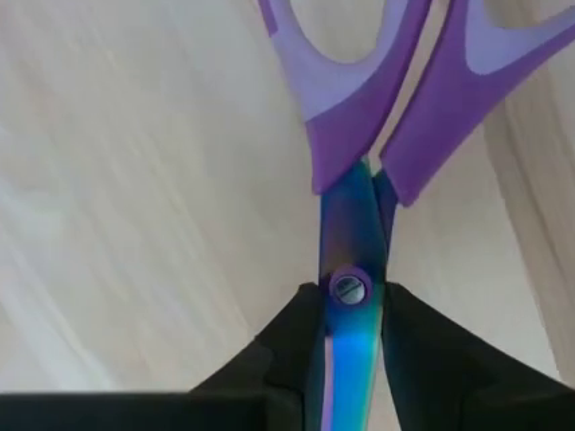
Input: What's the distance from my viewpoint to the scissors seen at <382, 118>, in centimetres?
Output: 8.7
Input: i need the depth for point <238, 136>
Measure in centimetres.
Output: 13.6
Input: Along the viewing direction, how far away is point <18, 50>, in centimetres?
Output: 14.5
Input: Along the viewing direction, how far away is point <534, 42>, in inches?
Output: 3.0
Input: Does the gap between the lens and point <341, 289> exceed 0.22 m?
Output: No
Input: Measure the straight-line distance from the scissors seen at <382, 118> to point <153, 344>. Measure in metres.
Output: 0.126
